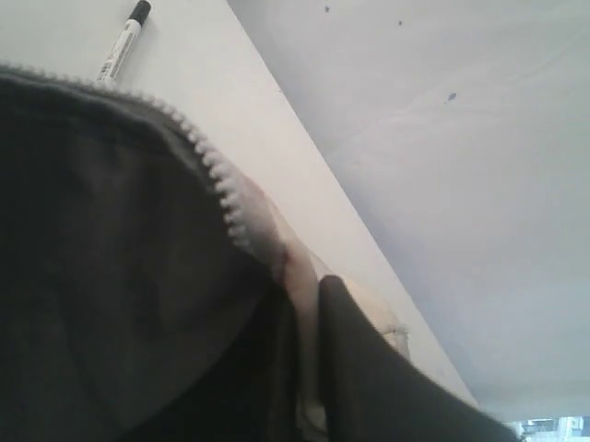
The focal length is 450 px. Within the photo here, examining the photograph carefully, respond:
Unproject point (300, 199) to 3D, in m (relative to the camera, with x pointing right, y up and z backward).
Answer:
(0.008, 0.002, -0.560)

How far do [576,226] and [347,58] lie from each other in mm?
344

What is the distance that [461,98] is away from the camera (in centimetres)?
54.5

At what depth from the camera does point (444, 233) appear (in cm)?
62.1

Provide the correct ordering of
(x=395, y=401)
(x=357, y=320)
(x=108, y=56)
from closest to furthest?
(x=395, y=401), (x=357, y=320), (x=108, y=56)

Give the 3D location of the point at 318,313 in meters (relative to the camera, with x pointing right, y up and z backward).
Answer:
(0.005, -0.024, -0.097)

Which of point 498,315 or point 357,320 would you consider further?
point 498,315

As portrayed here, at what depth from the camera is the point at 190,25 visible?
0.554 m

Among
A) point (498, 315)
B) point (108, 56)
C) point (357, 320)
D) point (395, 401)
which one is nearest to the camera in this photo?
point (395, 401)

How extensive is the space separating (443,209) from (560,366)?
10.23 inches

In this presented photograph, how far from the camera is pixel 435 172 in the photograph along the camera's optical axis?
0.595m

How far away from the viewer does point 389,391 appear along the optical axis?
6.8 centimetres

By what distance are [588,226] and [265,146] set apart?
38.4 cm

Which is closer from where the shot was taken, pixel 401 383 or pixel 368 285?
pixel 401 383

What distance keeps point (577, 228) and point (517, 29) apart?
0.236 m

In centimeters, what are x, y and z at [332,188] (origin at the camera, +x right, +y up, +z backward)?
(5.2, 1.7, -61.7)

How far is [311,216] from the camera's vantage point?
0.561m

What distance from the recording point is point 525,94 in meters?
0.508

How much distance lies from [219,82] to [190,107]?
6.9 centimetres

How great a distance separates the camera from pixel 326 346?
85 millimetres

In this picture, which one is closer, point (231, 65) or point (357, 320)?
point (357, 320)

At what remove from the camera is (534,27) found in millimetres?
480

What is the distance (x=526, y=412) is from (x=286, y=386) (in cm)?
74.4
